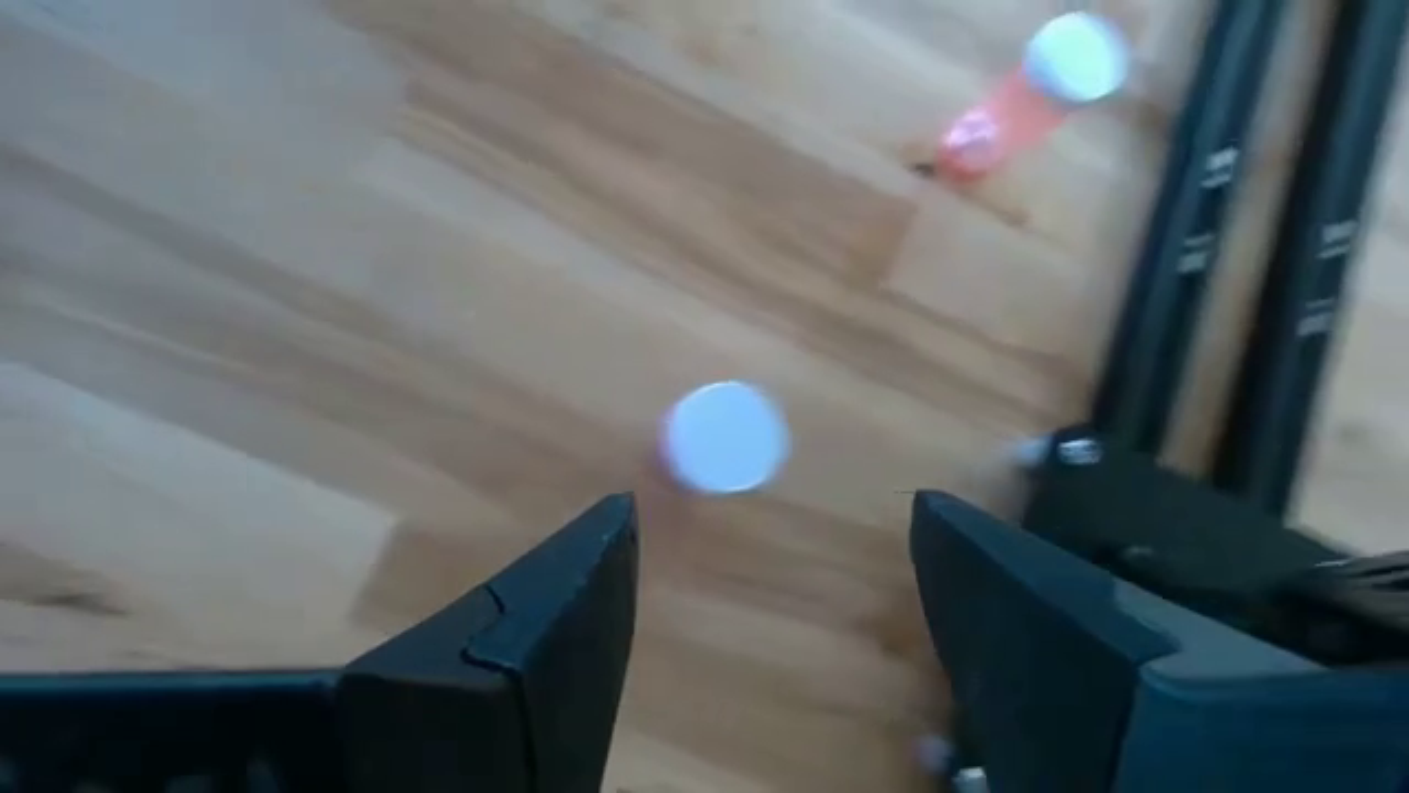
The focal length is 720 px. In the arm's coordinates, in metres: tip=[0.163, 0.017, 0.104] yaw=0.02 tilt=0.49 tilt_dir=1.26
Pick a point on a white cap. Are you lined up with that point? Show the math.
White cap: pixel (1079, 51)
Spot straight below the gripper: (686, 492)
Offset right in the picture ≈ 0.107 m
Offset up in the picture ≈ 0.127 m
Picture right, in the arm's axes = (cos(yaw), sin(yaw)) = (cos(0.02), sin(0.02)) = (1.000, 0.020)
Picture up, in the arm's axes = (-sin(yaw), cos(yaw)) = (-0.020, 1.000)
Move = offset right × picture right + offset up × picture up = 0.107 × (1.000, 0.020) + 0.127 × (-0.020, 1.000) = (0.104, 0.129) m
Target = tip + move = (0.163, 0.017) + (0.104, 0.129) = (0.267, 0.146) m
Length of the move = √(0.104² + 0.129²) = 0.166 m
Lined up (within 0.02 m)? 0.166 ≥ 0.02, so no
